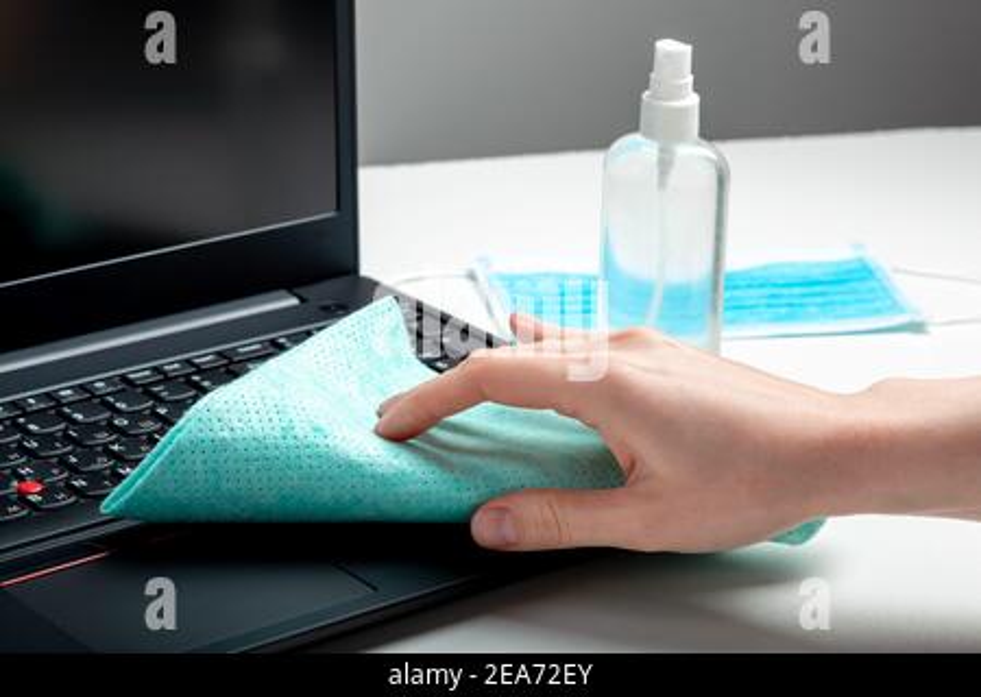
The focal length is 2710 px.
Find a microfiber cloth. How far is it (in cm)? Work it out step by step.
Pixel: (338, 449)
Endpoints: (116, 488), (809, 528)
Apparent size = √((809 - 116)² + (528 - 488)²) = 694 px
Real size ≈ 21.6 cm
Depth = focal length · real size / apparent size = 2710 · 21.6 / 694 = 84.3 cm
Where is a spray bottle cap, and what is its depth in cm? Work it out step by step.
Pixel: (670, 96)
Endpoints: (670, 140), (672, 40)
Apparent size = √((672 - 670)² + (140 - 40)²) = 100 px
Real size ≈ 3.6 cm
Depth = focal length · real size / apparent size = 2710 · 3.6 / 100 = 97.6 cm
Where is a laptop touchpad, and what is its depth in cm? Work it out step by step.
Pixel: (188, 593)
Endpoints: (9, 593), (367, 584)
Apparent size = √((367 - 9)² + (593 - 584)²) = 358 px
Real size ≈ 10.8 cm
Depth = focal length · real size / apparent size = 2710 · 10.8 / 358 = 81.8 cm
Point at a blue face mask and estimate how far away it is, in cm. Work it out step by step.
Pixel: (744, 303)
Endpoints: (487, 290), (918, 312)
Apparent size = √((918 - 487)² + (312 - 290)²) = 432 px
Real size ≈ 17.6 cm
Depth = focal length · real size / apparent size = 2710 · 17.6 / 432 = 110.4 cm
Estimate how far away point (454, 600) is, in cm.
83.2
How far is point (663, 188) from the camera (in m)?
1.023
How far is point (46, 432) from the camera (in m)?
0.904
